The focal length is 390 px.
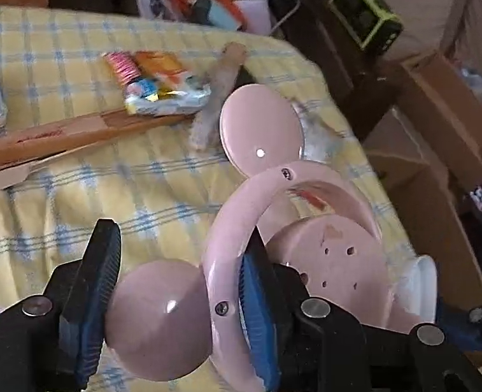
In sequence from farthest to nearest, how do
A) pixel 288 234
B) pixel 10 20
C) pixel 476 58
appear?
pixel 476 58 > pixel 10 20 > pixel 288 234

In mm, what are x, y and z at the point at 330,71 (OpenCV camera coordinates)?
(173, -226, 700)

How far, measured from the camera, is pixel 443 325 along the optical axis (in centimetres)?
17.3

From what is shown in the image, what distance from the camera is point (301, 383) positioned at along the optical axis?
0.07 metres

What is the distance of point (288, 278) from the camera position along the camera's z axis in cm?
10.0

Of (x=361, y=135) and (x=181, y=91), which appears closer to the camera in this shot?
(x=181, y=91)

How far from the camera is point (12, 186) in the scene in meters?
0.24

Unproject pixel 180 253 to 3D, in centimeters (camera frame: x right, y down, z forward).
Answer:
(-4.1, 4.0, 26.8)

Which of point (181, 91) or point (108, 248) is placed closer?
point (108, 248)

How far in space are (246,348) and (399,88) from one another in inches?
25.02

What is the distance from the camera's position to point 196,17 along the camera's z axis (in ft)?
2.41

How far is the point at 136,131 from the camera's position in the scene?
302 mm

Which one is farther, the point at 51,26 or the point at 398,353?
the point at 51,26

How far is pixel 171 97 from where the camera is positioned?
292 millimetres

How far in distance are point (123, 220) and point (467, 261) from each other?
57.0 cm

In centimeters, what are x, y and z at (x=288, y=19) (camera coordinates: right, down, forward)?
(12.1, -40.5, 85.1)

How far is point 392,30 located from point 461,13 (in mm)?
870

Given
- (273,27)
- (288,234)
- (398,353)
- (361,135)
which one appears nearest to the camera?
(398,353)

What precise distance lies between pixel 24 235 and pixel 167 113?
0.15m

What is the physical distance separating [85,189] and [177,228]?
0.07m

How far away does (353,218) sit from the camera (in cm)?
14.4

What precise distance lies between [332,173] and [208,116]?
203mm

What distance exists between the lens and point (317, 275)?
12.7 cm
